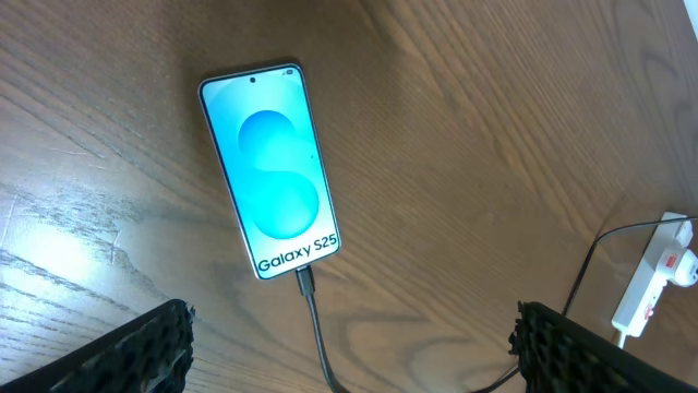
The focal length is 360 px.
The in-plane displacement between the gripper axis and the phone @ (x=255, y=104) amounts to 64 millimeters to the left and 24 millimeters up.
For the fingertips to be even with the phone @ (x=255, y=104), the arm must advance 167 millimeters.
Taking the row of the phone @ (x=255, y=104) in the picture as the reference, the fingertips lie below it.
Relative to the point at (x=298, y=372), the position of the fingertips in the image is higher.
